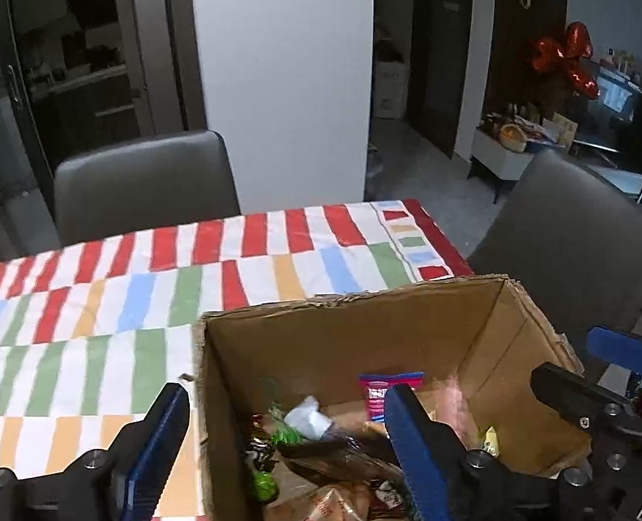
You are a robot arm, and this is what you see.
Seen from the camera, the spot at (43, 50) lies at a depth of 2240 mm.
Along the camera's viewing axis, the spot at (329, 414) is 309 mm out.
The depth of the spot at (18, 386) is 302 mm.
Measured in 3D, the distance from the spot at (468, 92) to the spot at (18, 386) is 2801 mm.
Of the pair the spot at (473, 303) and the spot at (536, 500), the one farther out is the spot at (473, 303).
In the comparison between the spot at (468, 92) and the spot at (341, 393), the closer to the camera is the spot at (341, 393).
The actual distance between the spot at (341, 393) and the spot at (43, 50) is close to 3961 mm.
